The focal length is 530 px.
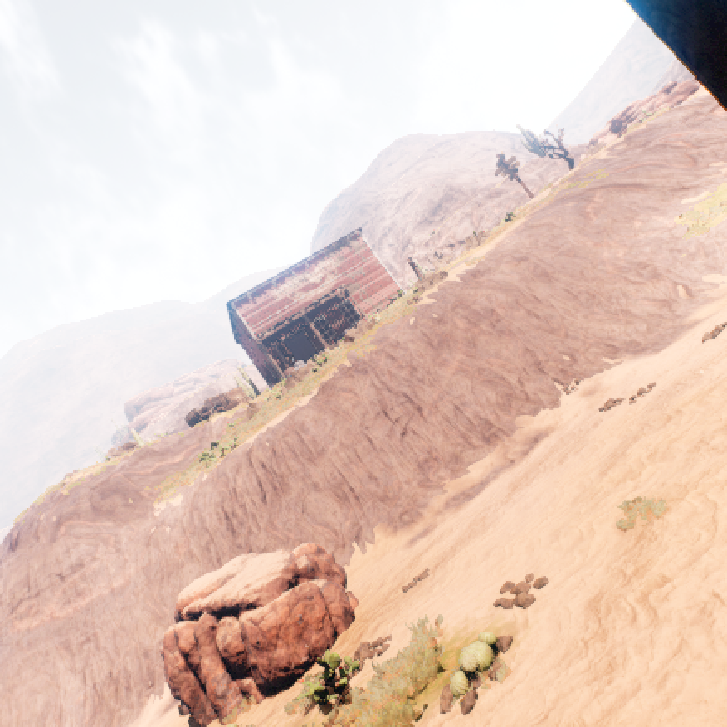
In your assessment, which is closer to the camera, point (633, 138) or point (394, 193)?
point (633, 138)

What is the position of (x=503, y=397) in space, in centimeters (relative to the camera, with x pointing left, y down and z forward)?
(-386, 92, 1460)

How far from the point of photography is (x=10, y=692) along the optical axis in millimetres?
15668

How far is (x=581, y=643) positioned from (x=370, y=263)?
32827 millimetres

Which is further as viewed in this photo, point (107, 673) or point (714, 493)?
point (107, 673)

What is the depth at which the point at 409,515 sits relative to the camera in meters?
13.1

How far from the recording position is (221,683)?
886 centimetres

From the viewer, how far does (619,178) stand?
19514 millimetres

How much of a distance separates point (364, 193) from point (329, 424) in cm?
6685

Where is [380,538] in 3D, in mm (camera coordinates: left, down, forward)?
(-430, 4242, 13083)

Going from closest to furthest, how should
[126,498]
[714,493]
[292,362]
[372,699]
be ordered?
[714,493]
[372,699]
[126,498]
[292,362]

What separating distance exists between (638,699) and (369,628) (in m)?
5.47

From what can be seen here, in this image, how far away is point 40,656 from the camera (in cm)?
1588

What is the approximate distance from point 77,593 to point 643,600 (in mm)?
17162

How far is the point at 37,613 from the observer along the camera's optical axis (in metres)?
16.7

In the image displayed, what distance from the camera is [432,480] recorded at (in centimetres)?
1391

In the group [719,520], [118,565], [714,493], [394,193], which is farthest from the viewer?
[394,193]

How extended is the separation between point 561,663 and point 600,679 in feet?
1.69

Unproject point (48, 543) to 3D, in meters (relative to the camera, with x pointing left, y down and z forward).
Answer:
(10.44, 5.96, 17.99)

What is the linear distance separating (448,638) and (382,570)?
533cm

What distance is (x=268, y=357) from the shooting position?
32.9 meters

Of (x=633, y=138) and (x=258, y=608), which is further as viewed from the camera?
(x=633, y=138)

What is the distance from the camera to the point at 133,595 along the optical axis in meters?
15.8
